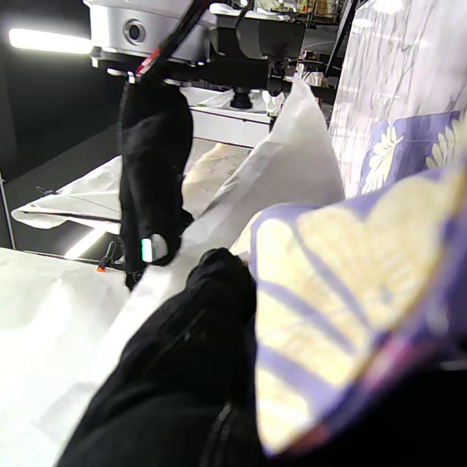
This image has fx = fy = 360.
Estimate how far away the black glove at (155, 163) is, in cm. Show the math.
Physical span ≈ 12.0 cm
Opposite edges: (155, 83), (155, 264)
Apparent span = 264 - 83 = 181 px
Distance from the camera = focal length × physical span / apparent span = 360 × 12.0 / 181 = 23.9 cm
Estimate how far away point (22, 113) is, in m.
3.193
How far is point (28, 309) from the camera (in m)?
0.883
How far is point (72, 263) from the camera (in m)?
1.025
